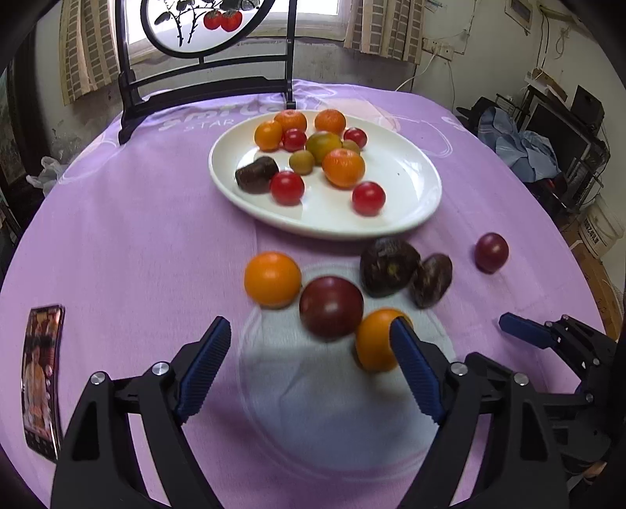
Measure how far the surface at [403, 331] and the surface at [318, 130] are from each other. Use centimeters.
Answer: 29.8 centimeters
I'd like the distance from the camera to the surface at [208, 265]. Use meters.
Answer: 0.183 meters
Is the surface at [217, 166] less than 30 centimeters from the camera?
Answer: Yes
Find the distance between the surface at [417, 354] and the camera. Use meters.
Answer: 0.084 meters
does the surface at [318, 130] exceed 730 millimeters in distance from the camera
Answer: No
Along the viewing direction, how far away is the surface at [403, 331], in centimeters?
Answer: 10.0 centimeters
